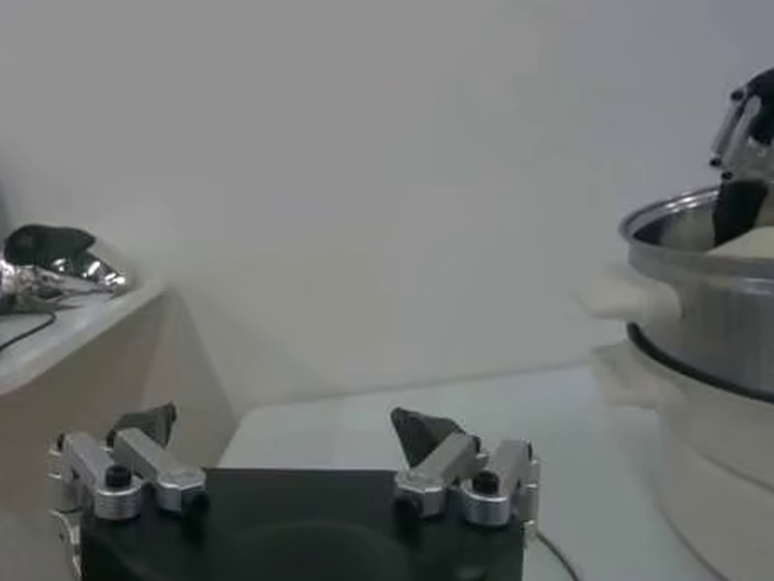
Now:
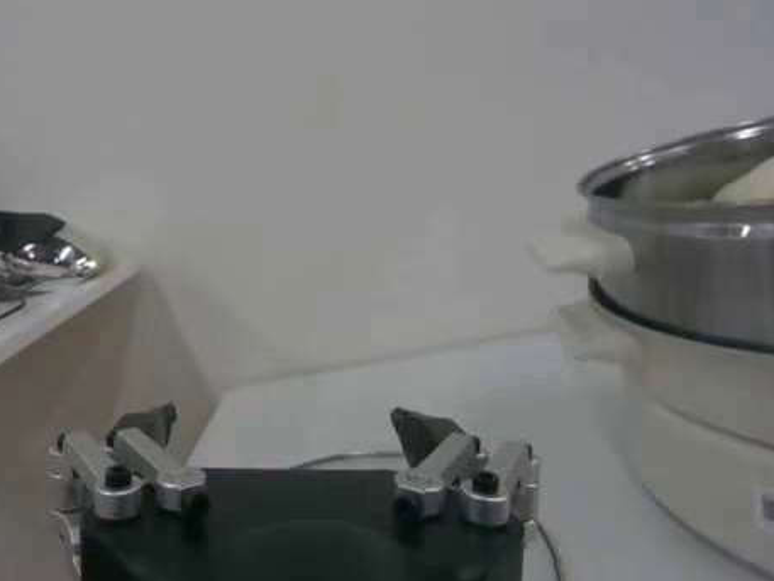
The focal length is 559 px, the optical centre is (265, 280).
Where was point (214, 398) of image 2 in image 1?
[235, 416]
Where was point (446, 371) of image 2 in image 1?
[471, 403]
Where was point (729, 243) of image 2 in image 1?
out of view
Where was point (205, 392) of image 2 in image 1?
[227, 409]
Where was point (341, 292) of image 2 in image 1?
[367, 317]
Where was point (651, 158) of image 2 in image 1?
[693, 200]
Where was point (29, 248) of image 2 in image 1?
[60, 262]
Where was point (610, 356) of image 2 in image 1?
[651, 404]
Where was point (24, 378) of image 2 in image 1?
[47, 389]
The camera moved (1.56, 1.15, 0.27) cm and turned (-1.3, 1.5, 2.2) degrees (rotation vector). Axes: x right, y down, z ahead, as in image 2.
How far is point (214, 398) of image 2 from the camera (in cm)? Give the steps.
In image 1: (235, 416)
Lens distortion: small
With the camera's turn undone = (235, 416) rotated by (1.3, -1.5, -2.2) degrees = (225, 404)
Parallax in x = 225 − 214 = 11 px
Pixels from centre = 225 − 265 = -40 px
Depth = (focal length × move right − pixels from centre × move ahead) ÷ parallax = (559 × 1.56 − (-40) × 0.27) ÷ 11 = (872.04 − (-10.8)) ÷ 11 = 882.84 ÷ 11 = 80.3 cm
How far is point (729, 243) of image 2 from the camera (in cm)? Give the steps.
In image 1: out of view, so can't triangulate
Depth by eye ≈ 25.6 cm
